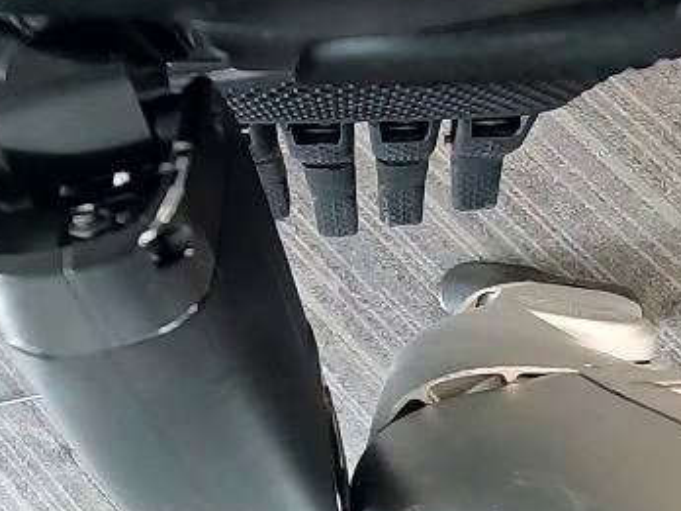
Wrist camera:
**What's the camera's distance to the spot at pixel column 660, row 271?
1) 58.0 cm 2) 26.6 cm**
1

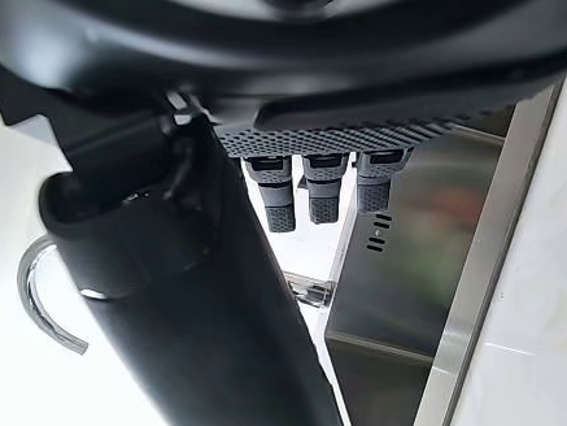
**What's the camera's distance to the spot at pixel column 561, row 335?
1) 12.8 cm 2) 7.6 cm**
1

